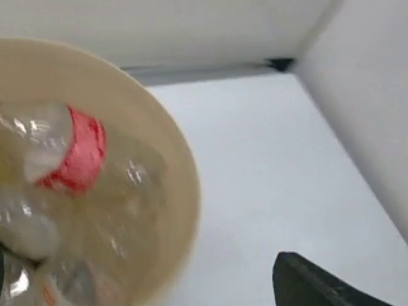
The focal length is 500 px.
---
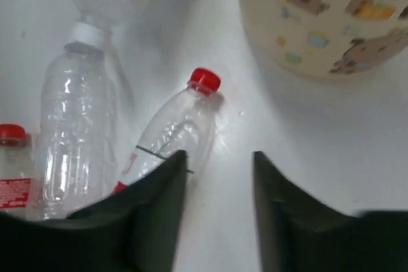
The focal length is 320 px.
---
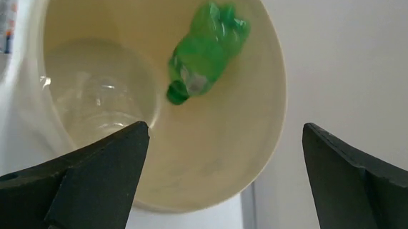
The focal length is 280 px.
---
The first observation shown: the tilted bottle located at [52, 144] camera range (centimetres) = 34
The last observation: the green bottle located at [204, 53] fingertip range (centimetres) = 18
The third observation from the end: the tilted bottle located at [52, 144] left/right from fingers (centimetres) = 7 to the left
